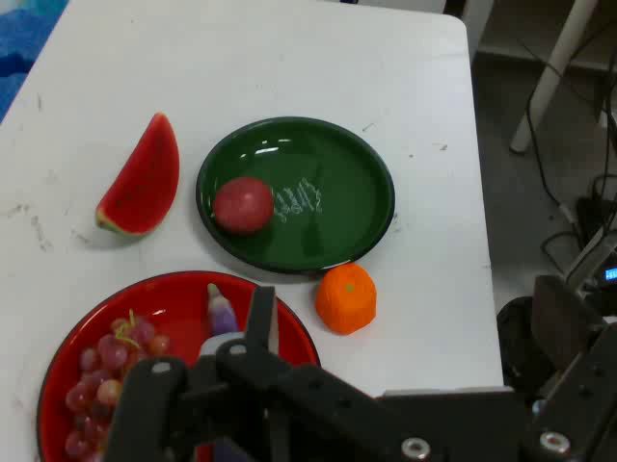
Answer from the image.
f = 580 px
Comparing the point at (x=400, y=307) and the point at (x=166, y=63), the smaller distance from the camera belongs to the point at (x=400, y=307).
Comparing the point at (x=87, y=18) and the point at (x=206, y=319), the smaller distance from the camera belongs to the point at (x=206, y=319).
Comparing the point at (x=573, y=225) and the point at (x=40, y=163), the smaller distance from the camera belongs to the point at (x=40, y=163).
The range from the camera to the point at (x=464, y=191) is 0.711 meters.
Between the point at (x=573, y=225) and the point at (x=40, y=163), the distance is 1.232 meters.
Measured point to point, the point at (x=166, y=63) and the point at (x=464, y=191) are 0.433 meters apart.
